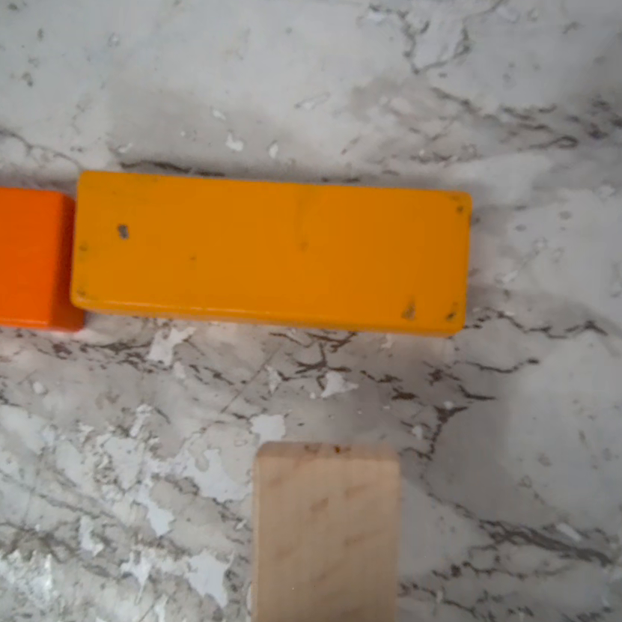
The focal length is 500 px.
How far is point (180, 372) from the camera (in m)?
0.12
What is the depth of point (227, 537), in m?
0.12
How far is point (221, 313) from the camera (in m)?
0.11
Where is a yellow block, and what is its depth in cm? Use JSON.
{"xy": [187, 248], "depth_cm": 11.1}
